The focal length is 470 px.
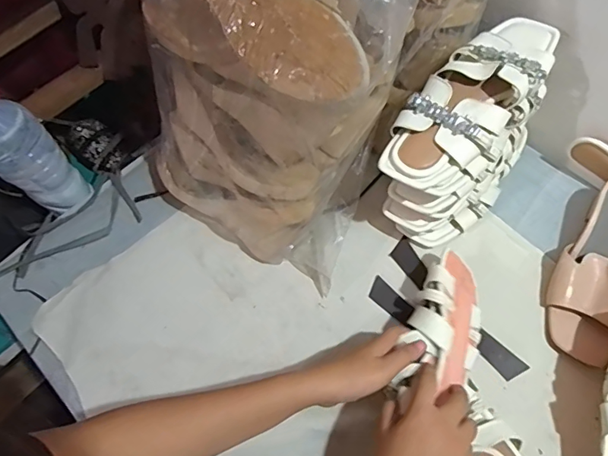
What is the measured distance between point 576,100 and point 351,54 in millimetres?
386

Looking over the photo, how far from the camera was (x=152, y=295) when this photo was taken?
1.992ft

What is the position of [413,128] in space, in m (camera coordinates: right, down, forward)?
(0.121, -0.110, 0.509)

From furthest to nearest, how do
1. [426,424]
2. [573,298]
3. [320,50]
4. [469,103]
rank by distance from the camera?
[573,298] > [469,103] > [426,424] > [320,50]

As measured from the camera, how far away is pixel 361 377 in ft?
1.418

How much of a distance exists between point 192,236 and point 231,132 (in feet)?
0.655

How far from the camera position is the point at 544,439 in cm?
51.0

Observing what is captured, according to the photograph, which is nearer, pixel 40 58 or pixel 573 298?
pixel 573 298

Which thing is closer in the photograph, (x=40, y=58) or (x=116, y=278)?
(x=116, y=278)

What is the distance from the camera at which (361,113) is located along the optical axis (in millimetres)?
481

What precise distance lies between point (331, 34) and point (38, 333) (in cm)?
50.6

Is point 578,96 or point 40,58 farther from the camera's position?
point 40,58

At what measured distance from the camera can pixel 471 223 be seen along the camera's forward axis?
62.2 centimetres

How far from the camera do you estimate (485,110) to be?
497 millimetres

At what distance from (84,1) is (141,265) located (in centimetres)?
46.9

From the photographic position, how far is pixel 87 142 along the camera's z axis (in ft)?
2.792

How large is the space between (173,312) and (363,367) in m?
0.276

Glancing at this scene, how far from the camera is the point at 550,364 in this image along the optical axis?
0.542 m

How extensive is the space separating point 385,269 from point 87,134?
588 mm

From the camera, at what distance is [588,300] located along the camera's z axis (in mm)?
544

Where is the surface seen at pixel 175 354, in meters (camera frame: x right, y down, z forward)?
(-0.158, 0.155, 0.581)

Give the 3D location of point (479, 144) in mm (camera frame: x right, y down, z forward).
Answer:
(189, -90, 492)

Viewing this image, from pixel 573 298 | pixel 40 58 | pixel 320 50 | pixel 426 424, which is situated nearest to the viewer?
pixel 320 50
